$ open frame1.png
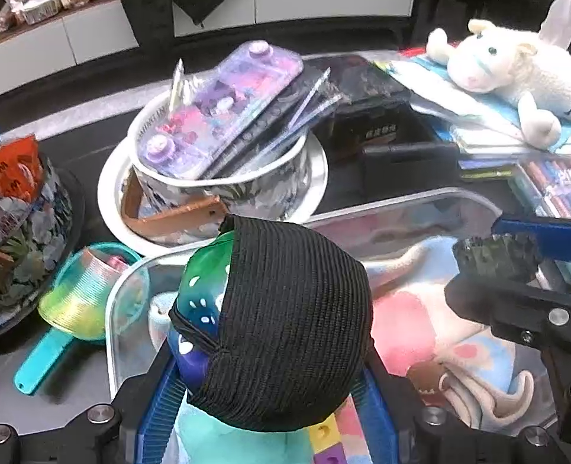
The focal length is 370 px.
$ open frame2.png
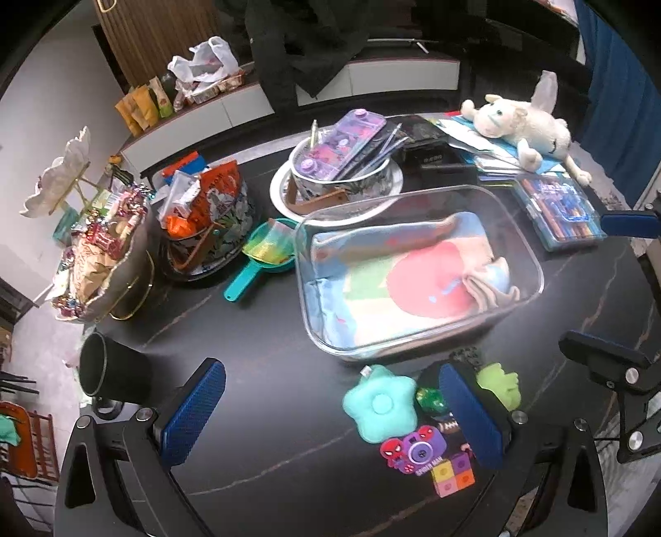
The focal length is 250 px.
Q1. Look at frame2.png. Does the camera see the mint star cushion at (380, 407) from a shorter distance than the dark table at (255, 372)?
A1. Yes.

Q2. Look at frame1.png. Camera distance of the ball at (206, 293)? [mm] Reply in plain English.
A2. 96 millimeters or so.

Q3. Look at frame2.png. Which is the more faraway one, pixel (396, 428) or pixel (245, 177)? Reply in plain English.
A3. pixel (245, 177)

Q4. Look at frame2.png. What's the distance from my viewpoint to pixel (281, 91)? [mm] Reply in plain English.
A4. Roughly 906 millimeters.

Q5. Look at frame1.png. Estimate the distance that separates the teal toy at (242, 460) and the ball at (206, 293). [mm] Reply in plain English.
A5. ~83 millimeters

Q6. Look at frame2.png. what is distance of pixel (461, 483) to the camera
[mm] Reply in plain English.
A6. 180 millimeters, roughly.

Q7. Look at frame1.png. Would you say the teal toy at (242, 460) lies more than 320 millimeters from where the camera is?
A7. No.

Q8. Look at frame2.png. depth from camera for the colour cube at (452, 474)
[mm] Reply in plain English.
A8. Looks like 185 millimeters.

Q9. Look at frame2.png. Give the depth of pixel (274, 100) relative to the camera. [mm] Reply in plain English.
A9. I'd estimate 943 millimeters.

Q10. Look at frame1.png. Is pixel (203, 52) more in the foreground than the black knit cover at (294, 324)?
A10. No.

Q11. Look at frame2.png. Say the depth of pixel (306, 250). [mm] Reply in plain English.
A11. Around 284 millimeters.

